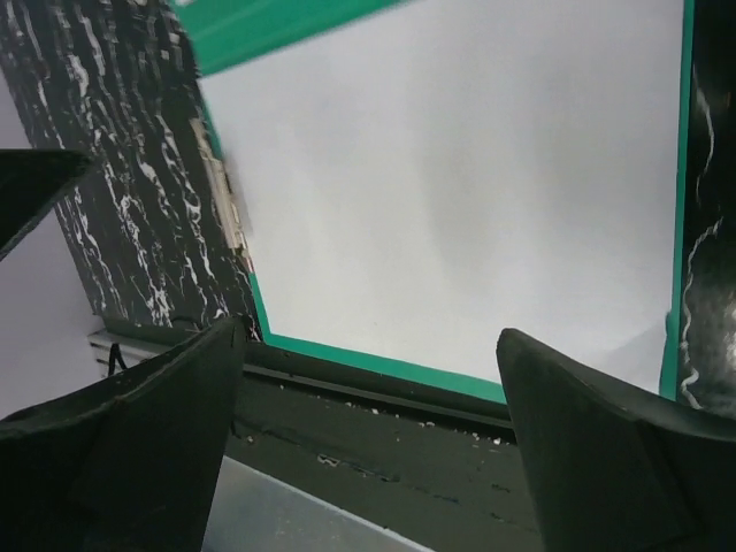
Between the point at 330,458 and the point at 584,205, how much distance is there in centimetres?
30.7

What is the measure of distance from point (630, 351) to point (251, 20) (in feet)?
0.985

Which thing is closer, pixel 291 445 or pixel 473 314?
pixel 473 314

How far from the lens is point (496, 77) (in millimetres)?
210

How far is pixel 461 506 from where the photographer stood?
31.7cm

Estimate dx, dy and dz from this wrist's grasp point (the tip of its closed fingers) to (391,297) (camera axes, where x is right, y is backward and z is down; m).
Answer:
(0.014, -0.149, -0.009)

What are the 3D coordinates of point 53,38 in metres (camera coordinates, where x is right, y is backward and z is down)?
(-0.345, -0.481, -0.262)

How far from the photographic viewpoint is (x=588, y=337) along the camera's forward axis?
0.225 m

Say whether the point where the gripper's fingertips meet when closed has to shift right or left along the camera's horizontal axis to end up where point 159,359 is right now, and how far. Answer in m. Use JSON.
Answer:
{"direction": "left", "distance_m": 0.050}

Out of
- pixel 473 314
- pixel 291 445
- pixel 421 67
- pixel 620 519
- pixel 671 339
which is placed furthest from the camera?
pixel 291 445

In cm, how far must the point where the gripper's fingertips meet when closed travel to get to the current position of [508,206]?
11.9

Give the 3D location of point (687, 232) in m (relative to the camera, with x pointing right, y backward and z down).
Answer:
(0.131, -0.185, -0.020)

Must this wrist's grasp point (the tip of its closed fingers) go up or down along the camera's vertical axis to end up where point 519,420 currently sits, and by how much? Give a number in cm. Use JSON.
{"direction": "down", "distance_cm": 2.0}

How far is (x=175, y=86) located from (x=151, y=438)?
0.367m

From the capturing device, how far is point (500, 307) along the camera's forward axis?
0.249 meters

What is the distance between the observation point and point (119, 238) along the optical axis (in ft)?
1.790

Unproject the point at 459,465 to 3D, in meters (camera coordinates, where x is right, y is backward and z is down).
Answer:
(0.060, -0.308, 0.126)

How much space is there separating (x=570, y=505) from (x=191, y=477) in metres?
0.086

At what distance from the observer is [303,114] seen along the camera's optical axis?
29.0 centimetres

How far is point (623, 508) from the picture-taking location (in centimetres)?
7.4

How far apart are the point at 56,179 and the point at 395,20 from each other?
0.667 ft

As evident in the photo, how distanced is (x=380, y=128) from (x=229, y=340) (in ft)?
0.558

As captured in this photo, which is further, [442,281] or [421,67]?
[442,281]

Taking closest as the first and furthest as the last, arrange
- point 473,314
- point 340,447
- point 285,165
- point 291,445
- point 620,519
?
point 620,519, point 473,314, point 285,165, point 340,447, point 291,445

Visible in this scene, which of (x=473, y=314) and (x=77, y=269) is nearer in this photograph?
(x=473, y=314)

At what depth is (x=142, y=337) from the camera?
609 mm

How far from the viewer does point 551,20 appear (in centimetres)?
18.8
